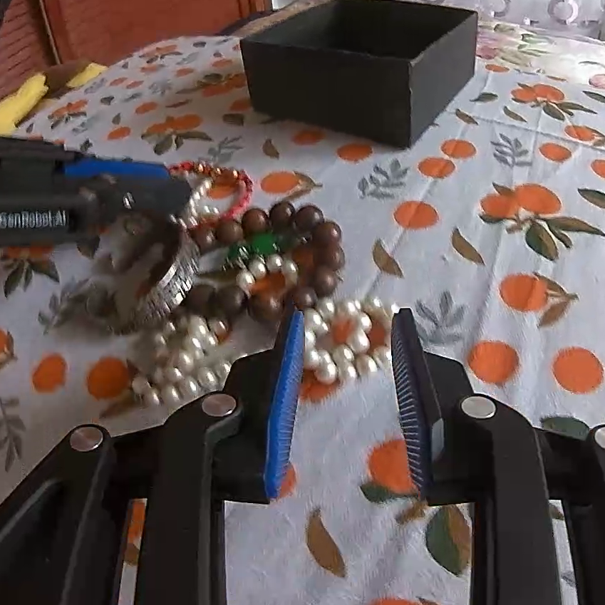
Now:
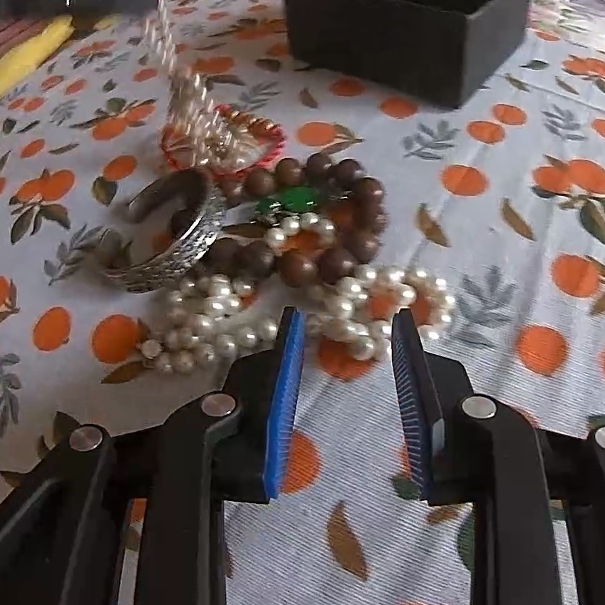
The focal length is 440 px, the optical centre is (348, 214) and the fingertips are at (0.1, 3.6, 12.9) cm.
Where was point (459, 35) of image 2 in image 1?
[404, 80]
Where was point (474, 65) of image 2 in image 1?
[418, 107]
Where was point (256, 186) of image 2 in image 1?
[225, 234]
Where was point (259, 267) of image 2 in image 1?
[232, 307]
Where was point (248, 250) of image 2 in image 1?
[221, 293]
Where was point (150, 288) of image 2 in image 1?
[136, 331]
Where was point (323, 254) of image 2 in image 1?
[288, 292]
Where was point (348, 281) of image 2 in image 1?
[311, 312]
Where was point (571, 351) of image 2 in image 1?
[522, 361]
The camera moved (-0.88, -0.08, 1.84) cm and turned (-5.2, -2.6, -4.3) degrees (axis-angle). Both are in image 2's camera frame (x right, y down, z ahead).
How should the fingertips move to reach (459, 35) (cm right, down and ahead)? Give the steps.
Match in image 1: (404, 80)
Lens distortion: too large to triangulate
Depth by eye ≈ 20.1 cm
Right of the camera ≈ 5.5 cm
Down from the camera ≈ -8.9 cm
Offset = (right, down, depth) - fingertips = (5.5, -8.9, 20.1) - (0.1, 3.6, 12.9) = (5.4, -12.5, 7.2) cm
Between the fingers? no
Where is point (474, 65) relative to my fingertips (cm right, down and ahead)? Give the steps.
Match in image 1: (418, 107)
Lens distortion: too large to triangulate
Depth by eye ≈ 22.3 cm
Right of the camera ≈ 6.9 cm
Down from the camera ≈ -8.1 cm
Offset = (right, down, depth) - fingertips = (6.9, -8.1, 22.3) - (0.1, 3.6, 12.9) = (6.8, -11.7, 9.4) cm
Between the fingers? no
